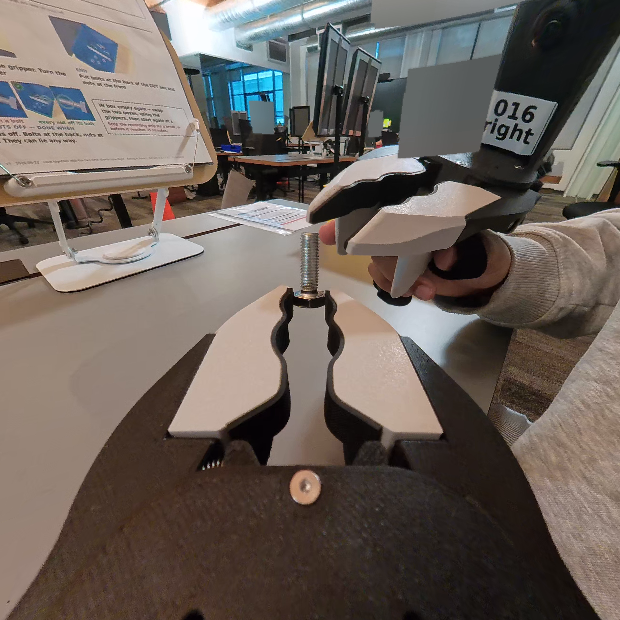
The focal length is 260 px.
point column 566, row 387 z distance from camera: 18.0 cm
camera depth of point column 327, row 401: 7.6 cm
point column 581, row 128 ↔ point column 166, row 395 distance: 709.1 cm
camera depth of point column 179, row 334: 28.8 cm
depth at point column 219, row 208: 379.3 cm
